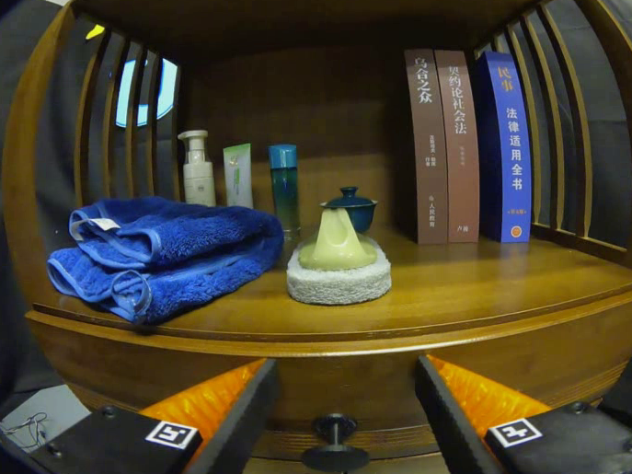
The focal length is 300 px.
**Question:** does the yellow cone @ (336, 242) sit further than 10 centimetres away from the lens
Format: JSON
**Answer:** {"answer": true}

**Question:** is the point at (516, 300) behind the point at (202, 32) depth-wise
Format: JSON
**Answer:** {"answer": false}

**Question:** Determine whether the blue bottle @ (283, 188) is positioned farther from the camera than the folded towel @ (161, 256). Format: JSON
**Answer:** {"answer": true}

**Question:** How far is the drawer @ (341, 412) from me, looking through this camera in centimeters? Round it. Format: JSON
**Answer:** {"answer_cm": 14}

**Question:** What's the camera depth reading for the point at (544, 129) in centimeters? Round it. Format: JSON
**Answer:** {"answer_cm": 28}

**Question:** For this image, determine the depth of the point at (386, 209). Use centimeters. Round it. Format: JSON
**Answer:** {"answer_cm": 47}

